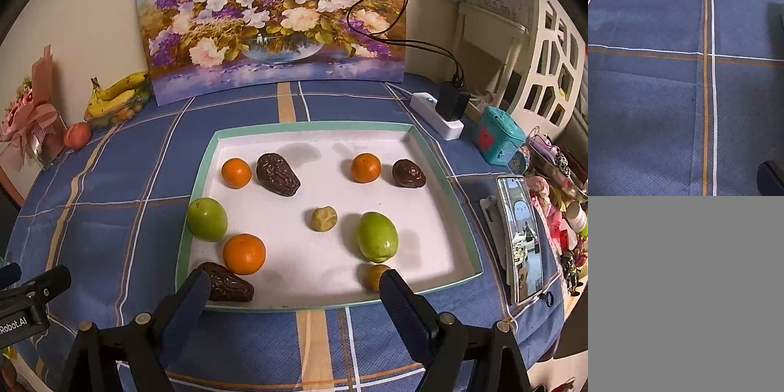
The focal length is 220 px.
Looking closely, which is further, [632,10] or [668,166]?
[632,10]

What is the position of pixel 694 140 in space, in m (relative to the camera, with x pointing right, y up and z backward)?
(0.009, -0.043, -0.221)

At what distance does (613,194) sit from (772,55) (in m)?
0.24

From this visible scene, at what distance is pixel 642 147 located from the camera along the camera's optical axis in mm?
218

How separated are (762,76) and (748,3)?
126 mm

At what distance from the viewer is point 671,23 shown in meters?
0.29

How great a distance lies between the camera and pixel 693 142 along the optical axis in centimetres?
22.0

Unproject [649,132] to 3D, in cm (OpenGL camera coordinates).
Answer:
(-3.7, -3.6, -22.5)

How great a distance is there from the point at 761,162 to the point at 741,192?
3.6 cm

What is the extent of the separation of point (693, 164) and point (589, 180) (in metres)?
0.11

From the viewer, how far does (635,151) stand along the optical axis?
0.710 feet

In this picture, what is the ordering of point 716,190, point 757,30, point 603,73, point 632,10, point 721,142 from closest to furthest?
point 716,190
point 721,142
point 603,73
point 757,30
point 632,10

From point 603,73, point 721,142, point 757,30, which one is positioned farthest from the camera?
point 757,30

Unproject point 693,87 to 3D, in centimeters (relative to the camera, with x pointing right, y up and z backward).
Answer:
(0.8, 1.1, -24.7)

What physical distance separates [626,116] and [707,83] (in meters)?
0.10

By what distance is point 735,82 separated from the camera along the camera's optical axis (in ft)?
0.81

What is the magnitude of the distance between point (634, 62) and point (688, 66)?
6.6 centimetres

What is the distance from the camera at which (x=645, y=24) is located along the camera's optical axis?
0.29m

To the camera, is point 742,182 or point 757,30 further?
point 757,30

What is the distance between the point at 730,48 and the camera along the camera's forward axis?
26.9 centimetres

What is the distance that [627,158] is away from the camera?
213 millimetres

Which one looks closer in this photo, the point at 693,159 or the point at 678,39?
the point at 693,159

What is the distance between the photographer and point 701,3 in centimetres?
30.4
